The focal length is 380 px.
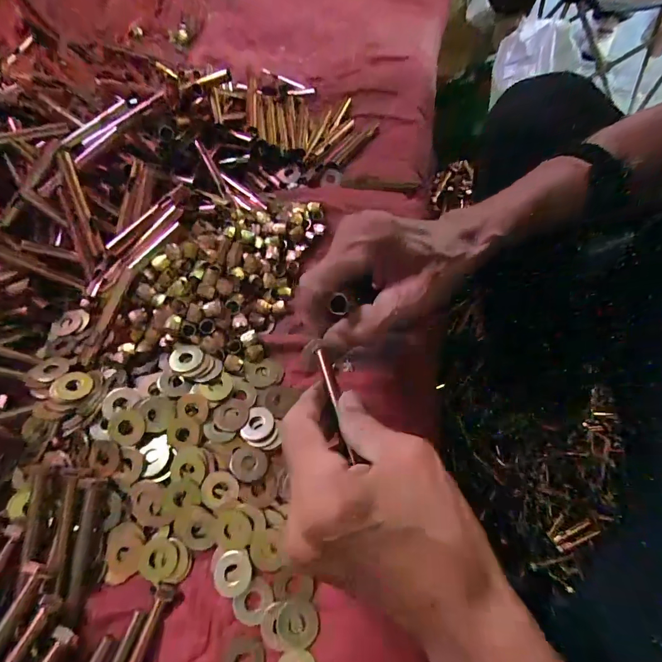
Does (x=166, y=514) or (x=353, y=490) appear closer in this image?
(x=353, y=490)

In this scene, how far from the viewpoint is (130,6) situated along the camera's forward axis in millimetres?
534

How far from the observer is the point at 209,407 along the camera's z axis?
27.6cm

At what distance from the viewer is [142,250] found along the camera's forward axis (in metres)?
0.32

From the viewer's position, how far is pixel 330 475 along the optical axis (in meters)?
0.16

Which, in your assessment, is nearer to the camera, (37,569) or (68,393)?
(37,569)

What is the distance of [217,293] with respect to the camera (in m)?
0.31

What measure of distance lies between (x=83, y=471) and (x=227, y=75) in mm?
371

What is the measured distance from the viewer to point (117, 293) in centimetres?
30.9

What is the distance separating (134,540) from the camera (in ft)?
0.81

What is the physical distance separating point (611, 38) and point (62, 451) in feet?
6.13

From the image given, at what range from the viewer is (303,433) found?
0.610 ft

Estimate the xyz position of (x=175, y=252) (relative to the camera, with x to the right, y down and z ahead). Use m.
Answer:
(-0.131, -0.066, 0.318)

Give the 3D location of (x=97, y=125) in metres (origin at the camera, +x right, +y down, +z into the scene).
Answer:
(-0.203, -0.179, 0.329)

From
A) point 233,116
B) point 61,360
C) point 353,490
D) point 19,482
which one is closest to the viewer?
point 353,490

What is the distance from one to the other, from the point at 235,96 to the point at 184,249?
0.21 metres

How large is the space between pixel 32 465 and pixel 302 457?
216 millimetres

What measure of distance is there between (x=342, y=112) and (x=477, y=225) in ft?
0.89

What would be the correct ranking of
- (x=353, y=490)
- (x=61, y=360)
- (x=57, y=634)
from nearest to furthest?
(x=353, y=490)
(x=57, y=634)
(x=61, y=360)

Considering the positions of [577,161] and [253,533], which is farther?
[577,161]

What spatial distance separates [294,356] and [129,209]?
199 mm

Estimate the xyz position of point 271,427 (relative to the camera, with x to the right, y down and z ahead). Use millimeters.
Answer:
(-44, 71, 278)

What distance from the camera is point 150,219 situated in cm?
32.0
